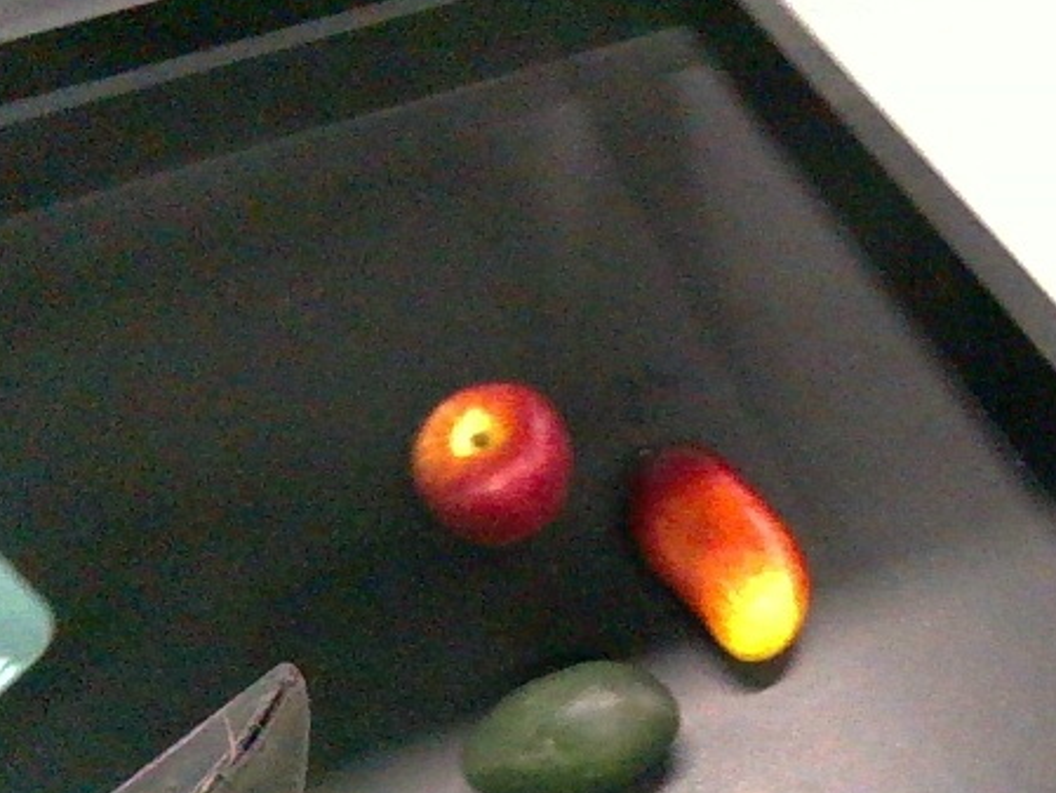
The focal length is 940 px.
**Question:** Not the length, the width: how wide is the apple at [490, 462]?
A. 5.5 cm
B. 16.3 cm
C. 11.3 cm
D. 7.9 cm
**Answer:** D

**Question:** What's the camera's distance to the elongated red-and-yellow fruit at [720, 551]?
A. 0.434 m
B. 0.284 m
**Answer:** A

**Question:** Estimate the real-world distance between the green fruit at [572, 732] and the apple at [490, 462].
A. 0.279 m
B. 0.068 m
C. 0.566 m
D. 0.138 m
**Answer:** D

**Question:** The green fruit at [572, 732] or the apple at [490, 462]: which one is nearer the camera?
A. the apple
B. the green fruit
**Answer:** B

